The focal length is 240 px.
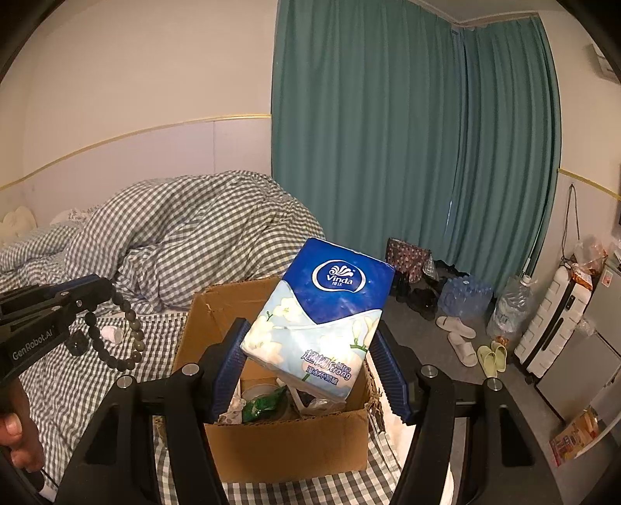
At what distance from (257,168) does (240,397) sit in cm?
126.2

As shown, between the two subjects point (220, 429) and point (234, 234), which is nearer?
point (220, 429)

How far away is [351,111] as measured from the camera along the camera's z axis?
1334mm

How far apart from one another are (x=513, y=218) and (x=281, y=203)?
5.749 ft

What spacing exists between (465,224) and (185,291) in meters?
2.183

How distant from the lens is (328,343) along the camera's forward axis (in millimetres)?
96

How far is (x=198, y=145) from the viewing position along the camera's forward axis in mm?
1149

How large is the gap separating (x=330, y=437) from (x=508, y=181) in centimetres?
200.6

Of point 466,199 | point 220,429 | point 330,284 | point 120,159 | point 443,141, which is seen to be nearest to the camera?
point 330,284

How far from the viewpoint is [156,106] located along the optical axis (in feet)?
3.131

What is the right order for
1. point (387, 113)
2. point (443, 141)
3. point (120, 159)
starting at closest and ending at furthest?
point (120, 159)
point (387, 113)
point (443, 141)

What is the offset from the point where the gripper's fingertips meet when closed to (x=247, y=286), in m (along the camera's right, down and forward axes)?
(-0.117, 0.011, 0.300)

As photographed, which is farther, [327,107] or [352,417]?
[327,107]

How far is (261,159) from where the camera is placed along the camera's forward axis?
1.290 m

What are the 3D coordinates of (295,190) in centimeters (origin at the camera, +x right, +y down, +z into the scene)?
(-9.9, -45.0, 150.0)

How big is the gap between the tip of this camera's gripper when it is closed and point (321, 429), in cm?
14.2

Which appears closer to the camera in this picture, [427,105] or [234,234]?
[234,234]

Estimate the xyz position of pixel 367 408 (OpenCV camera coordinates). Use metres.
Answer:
(0.057, 0.148, 0.202)

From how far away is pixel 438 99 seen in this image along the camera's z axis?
1387mm

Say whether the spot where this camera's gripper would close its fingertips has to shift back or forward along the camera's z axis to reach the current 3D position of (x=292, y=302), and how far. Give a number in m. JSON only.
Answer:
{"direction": "back", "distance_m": 0.021}

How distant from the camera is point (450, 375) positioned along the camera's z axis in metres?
1.012

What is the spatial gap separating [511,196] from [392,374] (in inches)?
78.14

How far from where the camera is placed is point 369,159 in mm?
1541

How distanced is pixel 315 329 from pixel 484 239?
2108mm

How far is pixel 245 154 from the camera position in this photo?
1251 mm

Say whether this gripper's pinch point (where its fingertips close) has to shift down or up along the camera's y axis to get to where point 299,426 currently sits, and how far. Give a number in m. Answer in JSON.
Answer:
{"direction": "down", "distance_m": 0.122}

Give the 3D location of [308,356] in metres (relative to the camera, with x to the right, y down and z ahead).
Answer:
(-0.001, 0.039, 0.093)
